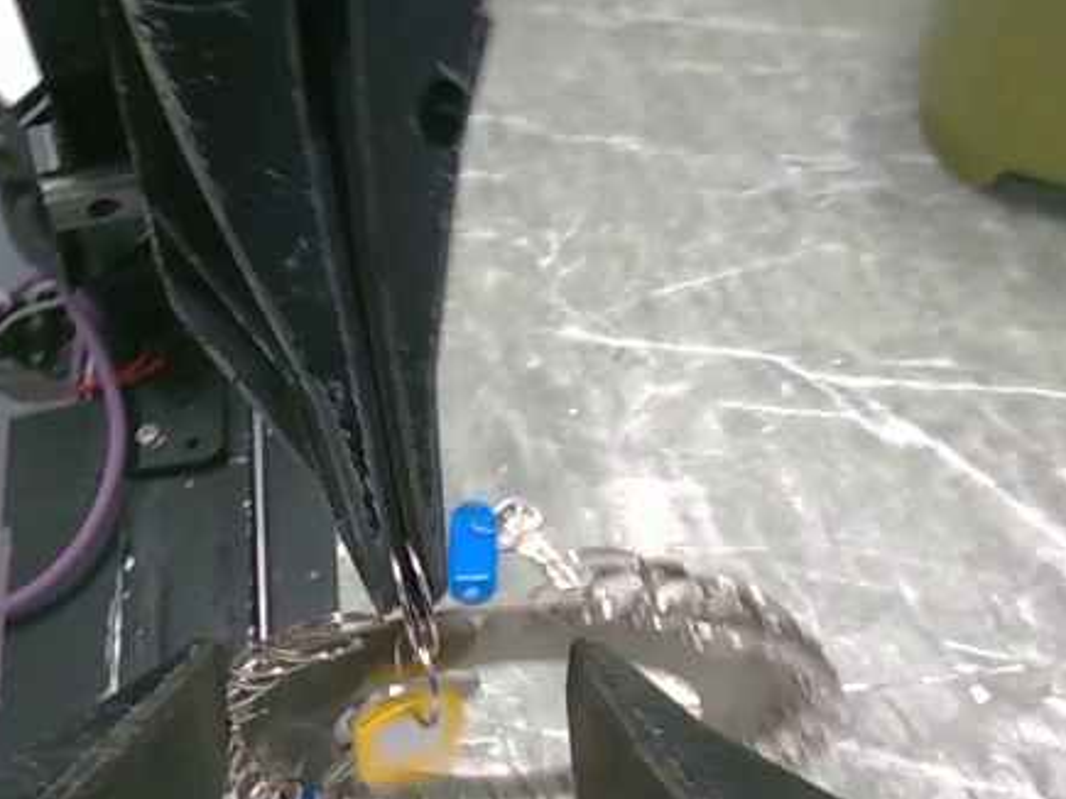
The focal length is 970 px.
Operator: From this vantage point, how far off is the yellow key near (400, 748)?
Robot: 18.3 centimetres
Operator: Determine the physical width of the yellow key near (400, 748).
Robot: 2.1 centimetres
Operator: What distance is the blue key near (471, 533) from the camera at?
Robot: 43.4 centimetres
